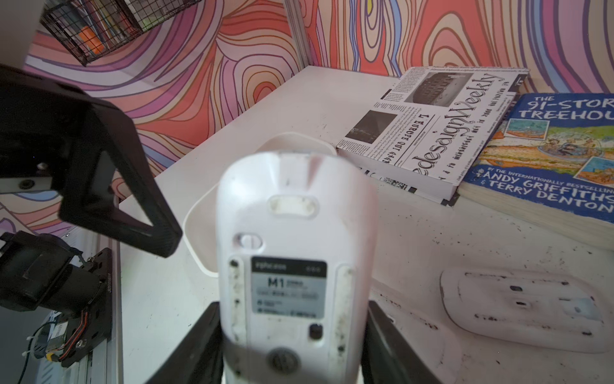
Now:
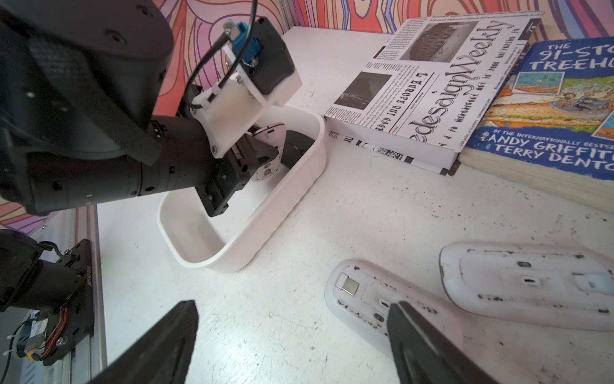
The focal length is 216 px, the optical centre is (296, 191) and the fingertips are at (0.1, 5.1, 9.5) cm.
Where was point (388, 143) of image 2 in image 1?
[394, 174]
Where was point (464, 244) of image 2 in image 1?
[462, 268]
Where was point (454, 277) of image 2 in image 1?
[453, 297]
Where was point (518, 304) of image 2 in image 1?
[510, 325]
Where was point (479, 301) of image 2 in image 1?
[475, 321]
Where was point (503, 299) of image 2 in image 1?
[497, 319]
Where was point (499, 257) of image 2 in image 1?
[493, 281]
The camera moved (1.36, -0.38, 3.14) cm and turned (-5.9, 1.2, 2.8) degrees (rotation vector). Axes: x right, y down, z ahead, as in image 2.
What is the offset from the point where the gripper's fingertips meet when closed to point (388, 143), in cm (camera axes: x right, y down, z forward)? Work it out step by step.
Same point in image 1: (394, 174)
Lens distortion: small
With the camera's turn undone = (394, 174) rotated by (5.9, -1.2, -2.8) degrees = (388, 147)
Disparity in y = 147 - 143 = 4 px, too small to triangulate
Estimated depth ≈ 29.0 cm
Right of the camera ≈ 12.4 cm
Down from the camera ≈ -6.0 cm
From the fingertips = (right, down, depth) - fingertips = (12.4, -6.0, 29.0) - (0.1, 5.1, 9.5) = (12.3, -11.1, 19.5) cm
Is that point where the fingertips would close? no
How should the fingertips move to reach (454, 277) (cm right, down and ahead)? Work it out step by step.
Same point in image 1: (453, 297)
Lens distortion: small, but non-square pixels can throw off triangulation
Estimated depth ≈ 18.3 cm
Right of the camera ≈ 13.4 cm
Down from the camera ≈ 6.8 cm
From the fingertips = (right, down, depth) - fingertips = (13.4, 6.8, 18.3) - (0.1, 5.1, 9.5) = (13.3, 1.7, 8.8) cm
Is that point where the fingertips would close? no
